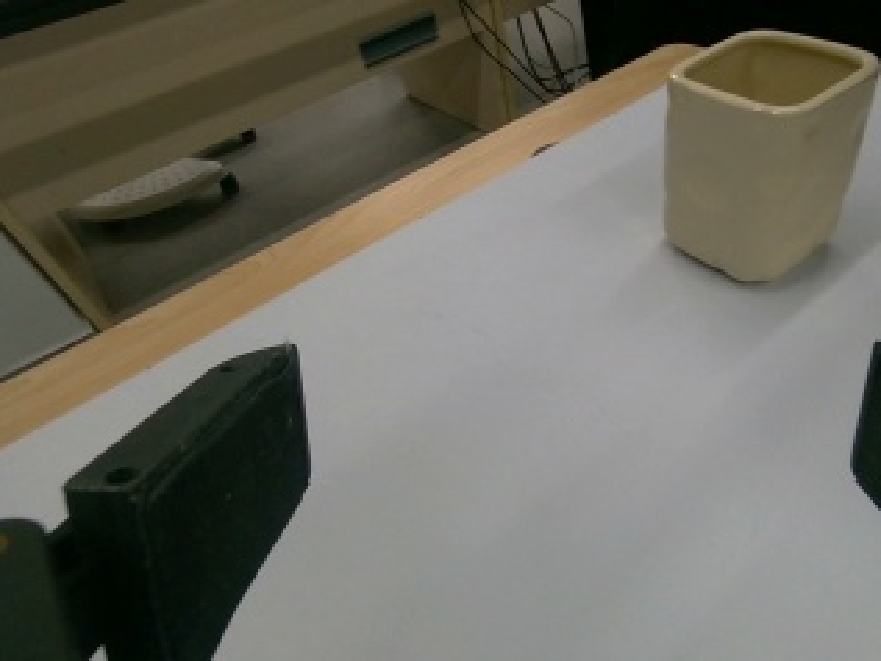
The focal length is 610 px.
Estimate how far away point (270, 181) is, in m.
1.71
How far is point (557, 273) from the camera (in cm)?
37.3
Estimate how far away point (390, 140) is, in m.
1.77
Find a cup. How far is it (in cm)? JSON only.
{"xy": [765, 148], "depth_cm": 27.7}
